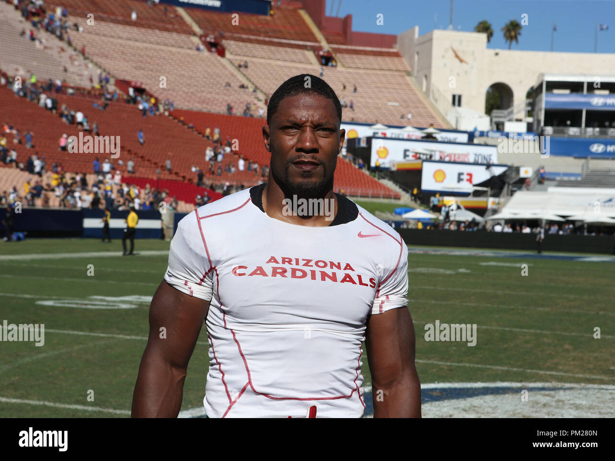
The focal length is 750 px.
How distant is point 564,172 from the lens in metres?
54.9

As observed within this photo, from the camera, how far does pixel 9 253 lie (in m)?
21.0

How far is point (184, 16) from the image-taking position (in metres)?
65.6

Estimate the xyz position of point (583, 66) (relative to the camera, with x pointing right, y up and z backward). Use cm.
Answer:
(2597, 1546, -7035)

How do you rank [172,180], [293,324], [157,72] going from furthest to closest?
[157,72] → [172,180] → [293,324]

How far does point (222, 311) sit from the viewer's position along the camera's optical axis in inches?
98.0

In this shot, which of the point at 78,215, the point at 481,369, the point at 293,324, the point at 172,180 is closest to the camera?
the point at 293,324

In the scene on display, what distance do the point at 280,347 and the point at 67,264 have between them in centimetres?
1733

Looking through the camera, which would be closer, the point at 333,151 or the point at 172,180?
the point at 333,151

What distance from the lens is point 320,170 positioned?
99.9 inches

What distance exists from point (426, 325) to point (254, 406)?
8.78m

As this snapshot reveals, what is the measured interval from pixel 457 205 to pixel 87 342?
36.1 metres

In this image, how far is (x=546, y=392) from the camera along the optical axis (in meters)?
6.89

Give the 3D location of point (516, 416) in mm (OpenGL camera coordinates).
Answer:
(1653, -1472, -5916)

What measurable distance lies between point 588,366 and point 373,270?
6.50m

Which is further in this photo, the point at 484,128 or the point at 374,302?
the point at 484,128

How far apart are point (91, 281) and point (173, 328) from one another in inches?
515

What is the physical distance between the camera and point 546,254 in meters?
30.0

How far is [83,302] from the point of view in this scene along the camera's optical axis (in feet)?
39.8

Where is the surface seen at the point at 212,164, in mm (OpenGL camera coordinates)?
(-5211, 3630, -41224)

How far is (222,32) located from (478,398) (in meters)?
62.3

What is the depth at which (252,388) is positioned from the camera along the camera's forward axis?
240cm

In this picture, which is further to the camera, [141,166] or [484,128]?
[484,128]
